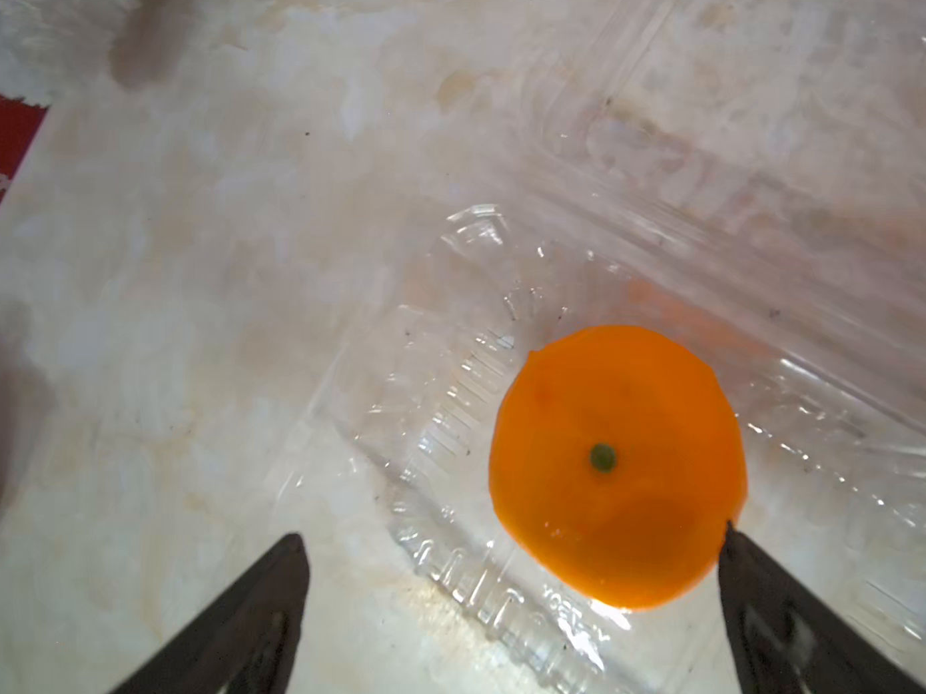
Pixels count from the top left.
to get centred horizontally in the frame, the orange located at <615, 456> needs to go left.
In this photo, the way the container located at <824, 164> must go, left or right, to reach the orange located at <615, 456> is left.
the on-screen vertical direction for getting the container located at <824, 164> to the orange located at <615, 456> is down
